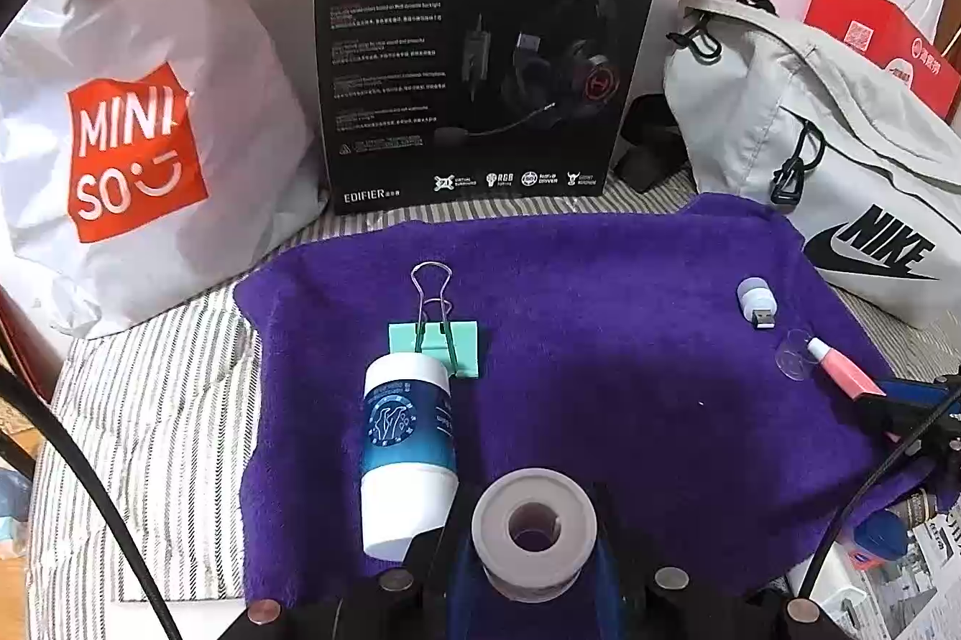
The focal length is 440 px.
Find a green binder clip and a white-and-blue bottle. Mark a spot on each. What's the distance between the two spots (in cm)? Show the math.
Green binder clip: pixel (435, 341), depth ≈ 19.9 cm
White-and-blue bottle: pixel (407, 452), depth ≈ 14.5 cm
Difference across the image ≈ 4.3 cm
Depth difference = 19.9 − 14.5 = 5.4 cm
Distance = √(difference across the image² + depth difference²) = √(4.3² + 5.4²) = 6.9 cm
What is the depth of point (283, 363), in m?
0.166
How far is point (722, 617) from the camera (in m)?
0.063
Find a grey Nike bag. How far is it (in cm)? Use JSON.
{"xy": [841, 172], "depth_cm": 23.3}
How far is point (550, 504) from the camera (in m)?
0.103
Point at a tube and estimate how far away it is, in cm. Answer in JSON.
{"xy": [837, 370], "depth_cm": 19.7}
